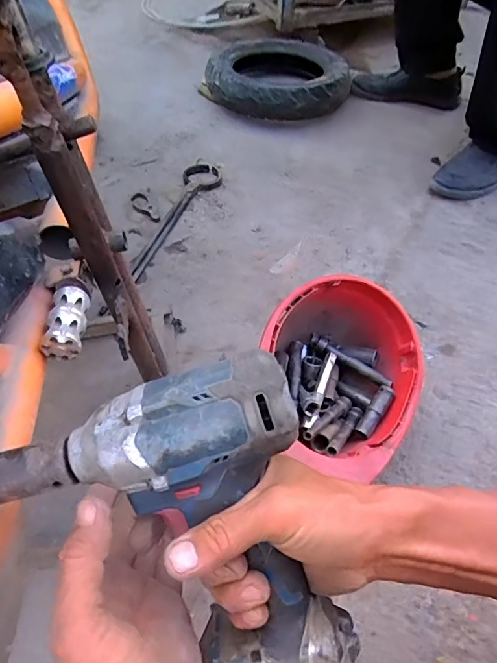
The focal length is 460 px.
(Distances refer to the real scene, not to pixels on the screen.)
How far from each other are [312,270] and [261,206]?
19.0 centimetres

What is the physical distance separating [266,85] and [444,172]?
1.444ft

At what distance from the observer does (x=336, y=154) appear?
103.4cm

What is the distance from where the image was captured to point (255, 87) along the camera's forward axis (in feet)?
3.368

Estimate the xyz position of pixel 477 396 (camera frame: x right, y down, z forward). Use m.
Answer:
(0.346, 0.097, 0.695)

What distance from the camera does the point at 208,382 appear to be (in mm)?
251

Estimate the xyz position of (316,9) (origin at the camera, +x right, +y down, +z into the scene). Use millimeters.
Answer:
(174, -828, 1186)

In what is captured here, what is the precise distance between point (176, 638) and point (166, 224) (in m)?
0.753

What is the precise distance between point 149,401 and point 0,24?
24.4 centimetres

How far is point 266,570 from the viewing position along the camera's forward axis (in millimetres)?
268

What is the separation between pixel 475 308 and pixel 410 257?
0.156m

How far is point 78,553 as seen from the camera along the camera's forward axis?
0.233m

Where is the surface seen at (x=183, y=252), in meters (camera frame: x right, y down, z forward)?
(-0.121, -0.148, 0.863)

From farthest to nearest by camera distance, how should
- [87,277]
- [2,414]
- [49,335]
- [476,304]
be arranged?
[476,304]
[87,277]
[49,335]
[2,414]

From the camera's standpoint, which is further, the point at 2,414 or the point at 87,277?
the point at 87,277

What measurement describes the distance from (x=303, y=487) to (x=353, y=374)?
0.413 metres

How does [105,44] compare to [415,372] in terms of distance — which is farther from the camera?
[105,44]

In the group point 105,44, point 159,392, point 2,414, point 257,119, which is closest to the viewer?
point 159,392

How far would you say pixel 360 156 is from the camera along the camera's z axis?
1.029 metres

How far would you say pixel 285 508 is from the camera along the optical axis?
0.247 metres

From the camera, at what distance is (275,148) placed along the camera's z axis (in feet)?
3.421

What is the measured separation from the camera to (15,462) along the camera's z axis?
0.261 m

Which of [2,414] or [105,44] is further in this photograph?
[105,44]
